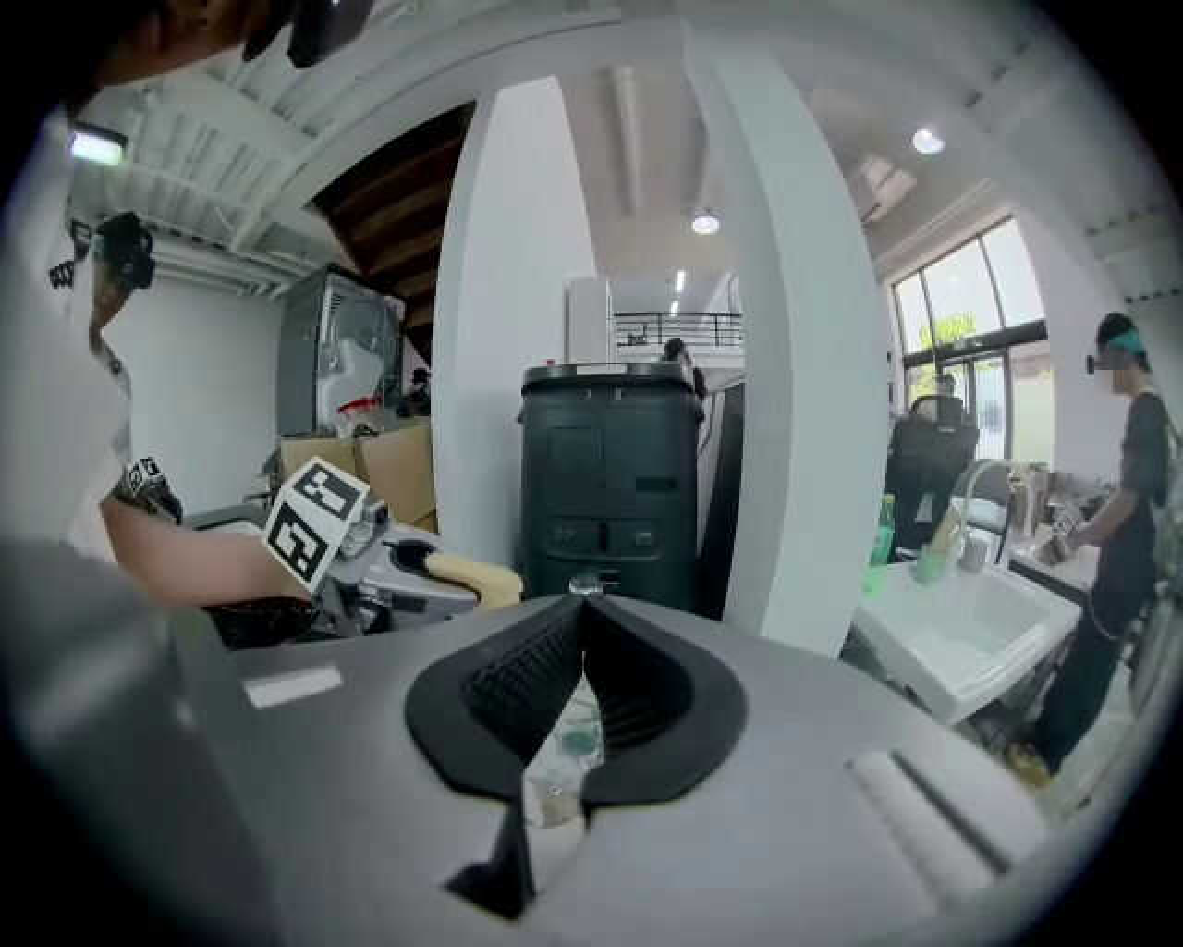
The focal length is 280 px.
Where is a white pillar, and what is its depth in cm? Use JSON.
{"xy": [797, 372], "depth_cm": 37.6}
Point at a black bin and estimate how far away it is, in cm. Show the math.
Pixel: (612, 479)
Endpoints: (522, 479), (696, 487)
Size in pixels = sqrt((696 - 522)^2 + (487 - 479)^2) = 174 px
True size ≈ 52.2 cm
Depth = focal length * true size / size in pixels = 280 * 52.2 / 174 = 84.0 cm
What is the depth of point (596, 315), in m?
1.73
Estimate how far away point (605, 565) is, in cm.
79.5
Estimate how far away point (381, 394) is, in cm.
132.7
